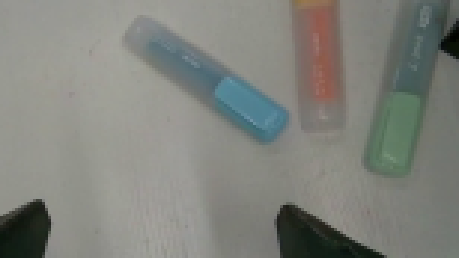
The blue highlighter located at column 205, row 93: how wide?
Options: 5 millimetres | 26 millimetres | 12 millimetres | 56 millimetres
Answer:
26 millimetres
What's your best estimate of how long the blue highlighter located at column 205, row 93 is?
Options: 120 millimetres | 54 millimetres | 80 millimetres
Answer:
120 millimetres
